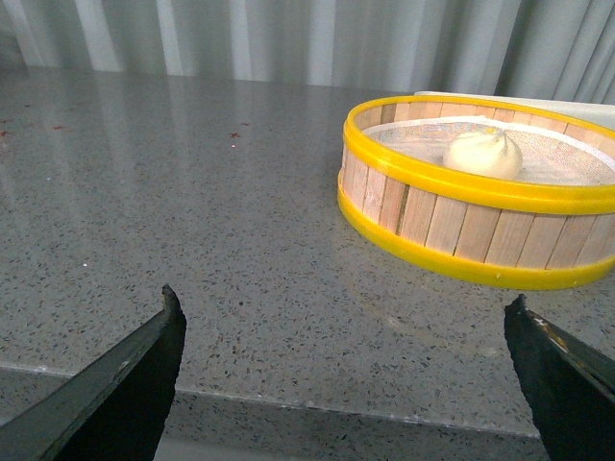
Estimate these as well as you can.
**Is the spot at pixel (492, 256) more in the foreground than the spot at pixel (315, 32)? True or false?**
true

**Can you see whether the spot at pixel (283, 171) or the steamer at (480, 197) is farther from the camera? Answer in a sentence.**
The spot at pixel (283, 171) sits farther back.

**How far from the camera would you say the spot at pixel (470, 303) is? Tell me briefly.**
Around 21.9 cm.

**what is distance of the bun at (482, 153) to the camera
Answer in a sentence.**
The bun at (482, 153) sits about 28.2 cm away.

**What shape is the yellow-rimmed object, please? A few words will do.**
Round, with low upright sides

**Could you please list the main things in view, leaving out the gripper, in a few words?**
Bun, wooden steamer, speckled grey countertop

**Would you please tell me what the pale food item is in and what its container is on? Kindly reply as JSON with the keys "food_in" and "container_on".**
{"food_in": "wooden steamer", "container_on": "grey countertop"}

